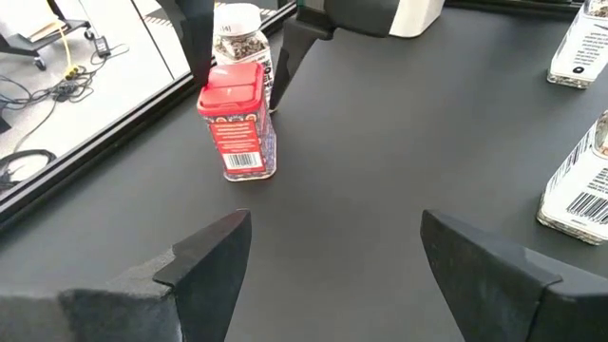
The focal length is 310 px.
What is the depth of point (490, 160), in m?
0.279
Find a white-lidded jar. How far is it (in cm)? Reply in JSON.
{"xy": [241, 47], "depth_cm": 27.7}
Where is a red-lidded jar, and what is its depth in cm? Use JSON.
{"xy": [233, 110], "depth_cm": 22.3}
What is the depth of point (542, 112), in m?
0.320
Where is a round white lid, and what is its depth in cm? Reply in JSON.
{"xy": [237, 19], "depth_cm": 27.2}
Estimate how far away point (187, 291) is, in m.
0.064
